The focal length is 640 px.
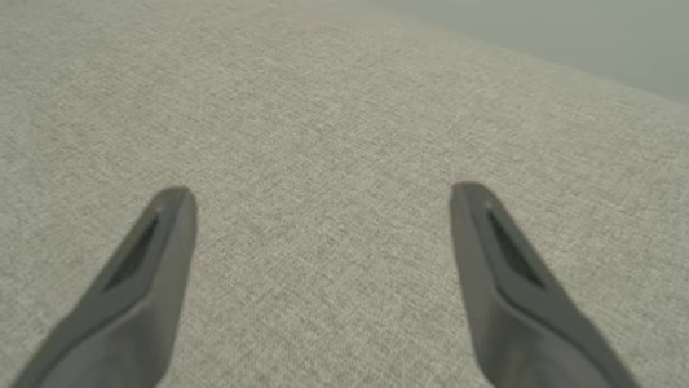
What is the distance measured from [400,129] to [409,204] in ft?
0.162

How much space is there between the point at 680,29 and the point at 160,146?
0.515 meters

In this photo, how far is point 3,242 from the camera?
200mm

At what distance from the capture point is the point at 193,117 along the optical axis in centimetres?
26.2

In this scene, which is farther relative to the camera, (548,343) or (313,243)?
(313,243)

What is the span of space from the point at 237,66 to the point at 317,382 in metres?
0.182

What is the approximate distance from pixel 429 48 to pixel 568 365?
0.949ft

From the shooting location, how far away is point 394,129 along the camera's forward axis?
0.856ft

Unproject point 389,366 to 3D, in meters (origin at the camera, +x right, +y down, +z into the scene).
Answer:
(0.011, 0.044, 0.169)

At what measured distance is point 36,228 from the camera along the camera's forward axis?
8.07 inches

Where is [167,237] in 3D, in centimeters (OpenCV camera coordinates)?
(-2.6, 0.7, 9.5)

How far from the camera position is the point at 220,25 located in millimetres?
348

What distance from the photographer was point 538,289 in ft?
0.286

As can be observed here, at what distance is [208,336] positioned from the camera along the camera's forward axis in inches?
6.83

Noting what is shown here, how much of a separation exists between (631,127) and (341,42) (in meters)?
0.148

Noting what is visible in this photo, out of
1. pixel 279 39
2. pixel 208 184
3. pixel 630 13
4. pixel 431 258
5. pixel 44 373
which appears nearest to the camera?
pixel 44 373

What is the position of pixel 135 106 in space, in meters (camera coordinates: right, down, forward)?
(-0.090, -0.037, 0.267)

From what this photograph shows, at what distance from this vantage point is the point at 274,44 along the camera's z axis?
0.329 m

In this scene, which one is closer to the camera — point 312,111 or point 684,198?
point 684,198

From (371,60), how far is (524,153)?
0.335 ft

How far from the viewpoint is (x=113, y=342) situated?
0.078m

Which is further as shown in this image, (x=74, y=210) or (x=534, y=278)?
(x=74, y=210)

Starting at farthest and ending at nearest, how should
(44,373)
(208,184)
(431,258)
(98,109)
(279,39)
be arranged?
(279,39) > (98,109) > (208,184) > (431,258) > (44,373)
